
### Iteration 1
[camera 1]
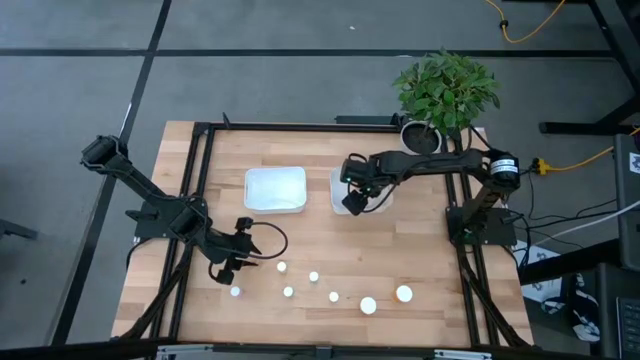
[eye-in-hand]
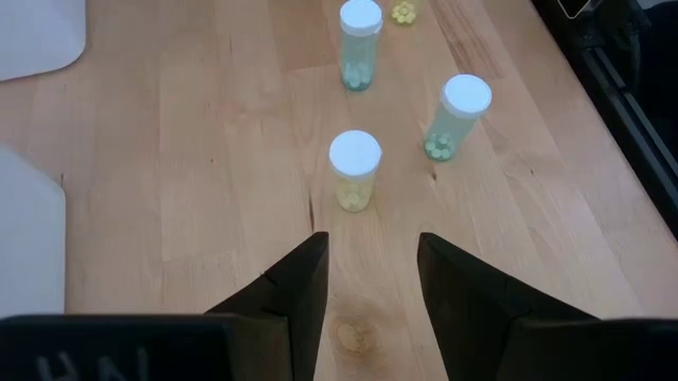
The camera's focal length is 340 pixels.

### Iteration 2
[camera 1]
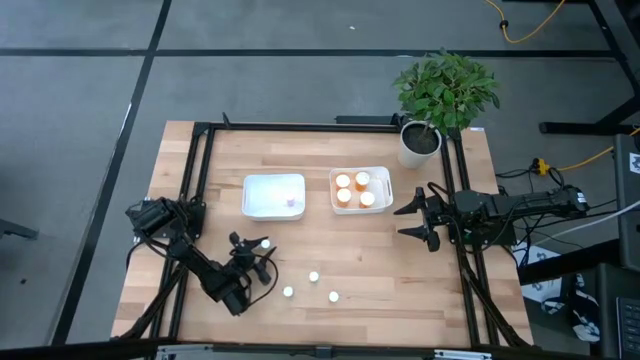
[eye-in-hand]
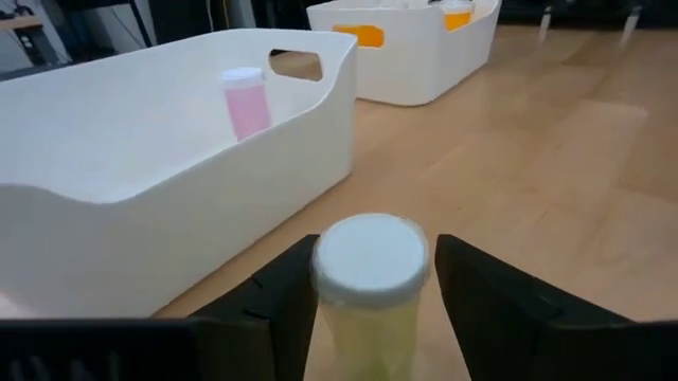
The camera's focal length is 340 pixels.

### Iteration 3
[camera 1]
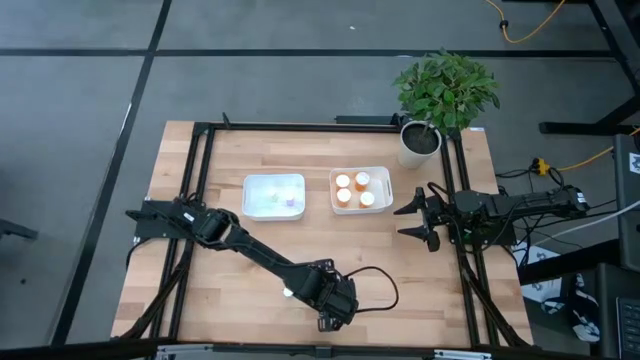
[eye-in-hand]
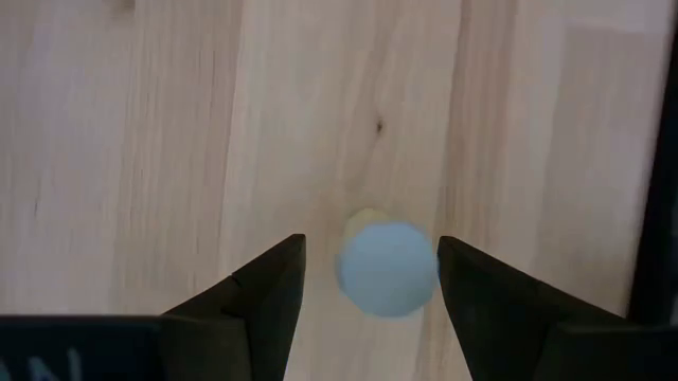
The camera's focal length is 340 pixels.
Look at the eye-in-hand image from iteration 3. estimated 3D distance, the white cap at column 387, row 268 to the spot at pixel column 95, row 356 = 7.0 cm
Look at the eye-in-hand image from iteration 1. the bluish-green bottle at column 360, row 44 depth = 23.2 cm
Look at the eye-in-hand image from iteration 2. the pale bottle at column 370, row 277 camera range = 7.6 cm
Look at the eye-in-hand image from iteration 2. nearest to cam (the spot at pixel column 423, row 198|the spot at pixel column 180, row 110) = the spot at pixel column 423, row 198
